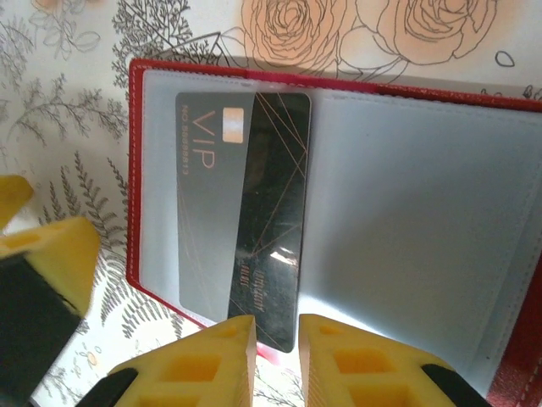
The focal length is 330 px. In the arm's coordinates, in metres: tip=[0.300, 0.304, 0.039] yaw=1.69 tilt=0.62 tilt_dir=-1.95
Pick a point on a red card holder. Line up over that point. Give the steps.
Red card holder: pixel (517, 386)
Spot straight below the gripper: (306, 304)
Gap right in the image ≈ 0.058 m
Gap up in the image ≈ -0.012 m
Image right, in the arm's axes = (cos(yaw), sin(yaw)) = (cos(1.69), sin(1.69)) = (-0.119, 0.993)
Image up, in the arm's axes = (-sin(yaw), cos(yaw)) = (-0.993, -0.119)
Move = gap right · image right + gap up · image up = 0.058 · (-0.119, 0.993) + (-0.012) · (-0.993, -0.119) = (0.005, 0.059) m
Target = tip + move = (0.300, 0.304) + (0.005, 0.059) = (0.305, 0.363) m
Distance to move = √(0.005² + 0.059²) = 0.059 m
Already lined up (within 0.02 m)? 0.059 ≥ 0.02, so no
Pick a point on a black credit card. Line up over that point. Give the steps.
Black credit card: pixel (243, 142)
Spot straight below the gripper: (306, 304)
Gap right in the image ≈ -0.024 m
Gap up in the image ≈ 0.053 m
Image right, in the arm's axes = (cos(yaw), sin(yaw)) = (cos(1.69), sin(1.69)) = (-0.119, 0.993)
Image up, in the arm's axes = (-sin(yaw), cos(yaw)) = (-0.993, -0.119)
Move = gap right · image right + gap up · image up = -0.024 · (-0.119, 0.993) + 0.053 · (-0.993, -0.119) = (-0.050, -0.030) m
Target = tip + move = (0.300, 0.304) + (-0.050, -0.030) = (0.250, 0.274) m
Distance to move = √((-0.050)² + (-0.030)²) = 0.058 m
Already lined up (within 0.02 m)? 0.058 ≥ 0.02, so no
